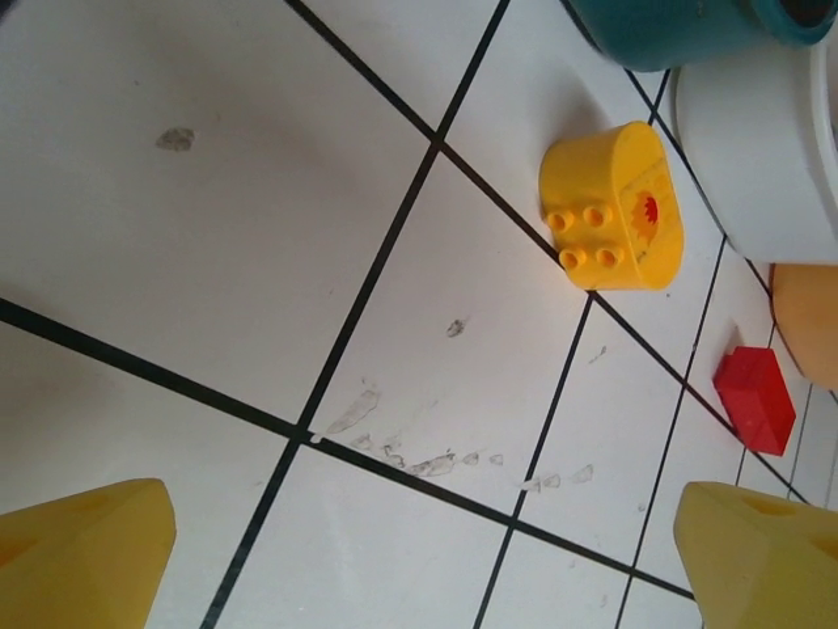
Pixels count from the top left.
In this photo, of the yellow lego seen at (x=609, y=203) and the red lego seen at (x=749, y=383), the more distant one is the red lego.
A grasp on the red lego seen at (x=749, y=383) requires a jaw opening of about 3.7 cm.
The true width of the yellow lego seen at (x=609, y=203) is 4.9 cm.
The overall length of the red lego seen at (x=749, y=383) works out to 6.9 cm.
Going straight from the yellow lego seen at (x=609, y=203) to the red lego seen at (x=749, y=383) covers 17.6 cm.
